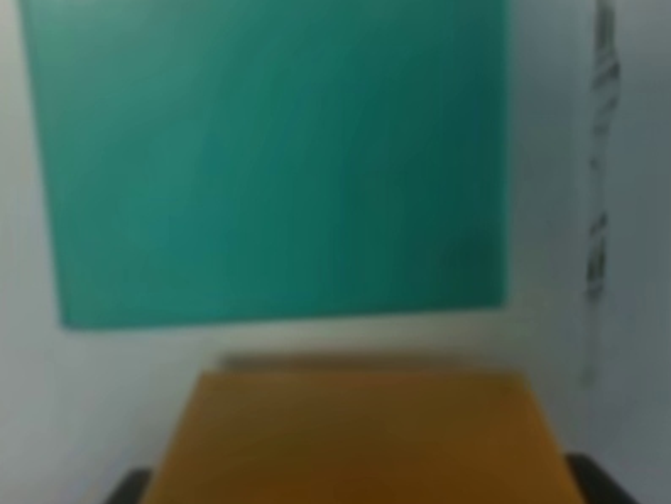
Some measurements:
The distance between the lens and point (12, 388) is 13.8 cm.
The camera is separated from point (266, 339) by 14.0 cm.
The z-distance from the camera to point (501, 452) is 12.3 cm.
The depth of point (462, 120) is 13.3 cm.
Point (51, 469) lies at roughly 14.2 cm from the camera.
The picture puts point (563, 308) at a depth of 14.1 cm.
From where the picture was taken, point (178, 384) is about 14.1 cm away.
